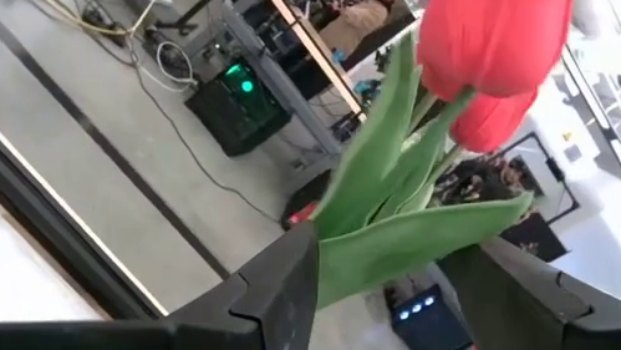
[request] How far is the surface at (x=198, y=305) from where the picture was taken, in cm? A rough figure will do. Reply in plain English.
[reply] The surface at (x=198, y=305) is at a depth of 6 centimetres.
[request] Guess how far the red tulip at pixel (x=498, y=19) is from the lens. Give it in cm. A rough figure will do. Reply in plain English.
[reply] The z-distance from the camera to the red tulip at pixel (x=498, y=19) is 8 centimetres.
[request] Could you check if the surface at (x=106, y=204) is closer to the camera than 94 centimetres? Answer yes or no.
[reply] no
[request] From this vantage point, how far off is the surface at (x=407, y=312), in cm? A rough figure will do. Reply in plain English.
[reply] Measured from the camera, the surface at (x=407, y=312) is 318 centimetres away.
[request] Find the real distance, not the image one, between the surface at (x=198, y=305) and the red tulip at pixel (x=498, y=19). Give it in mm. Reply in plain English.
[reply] As the crow flies, the surface at (x=198, y=305) to the red tulip at pixel (x=498, y=19) is 83 millimetres.
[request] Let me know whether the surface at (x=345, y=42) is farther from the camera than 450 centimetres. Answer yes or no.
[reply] no
